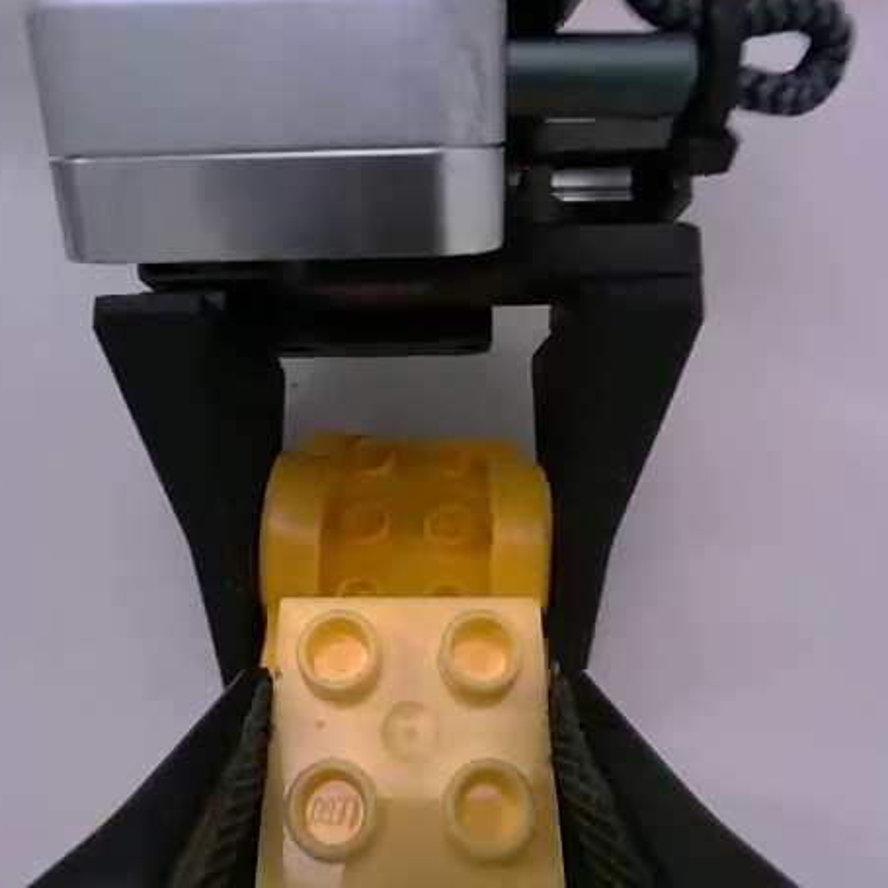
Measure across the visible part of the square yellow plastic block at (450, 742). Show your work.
Real size ≈ 3.2 cm
Edge pixels: (272, 742), (549, 742)
Apparent size = 549 − 272 = 277 px
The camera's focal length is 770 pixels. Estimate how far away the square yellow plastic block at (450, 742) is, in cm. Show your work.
Distance = focal length × real size ÷ apparent size = 770 × 3.2 ÷ 277 = 8.9 cm
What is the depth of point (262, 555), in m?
0.140
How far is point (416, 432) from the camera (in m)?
0.201
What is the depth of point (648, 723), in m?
0.159
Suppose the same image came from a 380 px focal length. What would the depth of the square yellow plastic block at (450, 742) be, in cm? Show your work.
Distance = focal length × real size ÷ apparent size = 380 × 3.2 ÷ 277 = 4.4 cm
